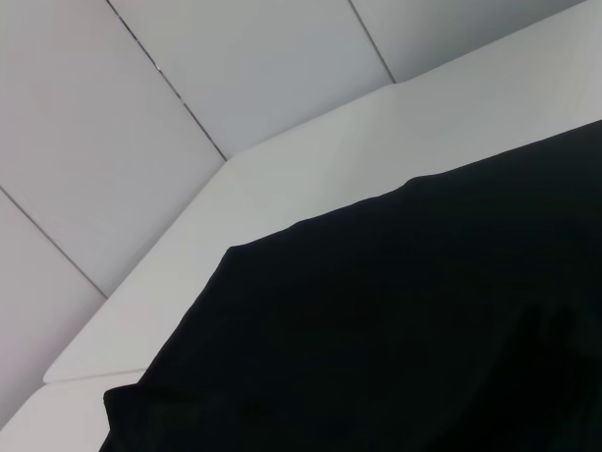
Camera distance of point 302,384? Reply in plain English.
45.3 cm.

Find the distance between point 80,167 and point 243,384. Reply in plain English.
About 61.1 cm, straight-line.

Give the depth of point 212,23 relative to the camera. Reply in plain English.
About 103.2 cm.

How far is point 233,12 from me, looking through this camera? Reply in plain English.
That's 100.6 cm.

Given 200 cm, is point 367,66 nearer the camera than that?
yes

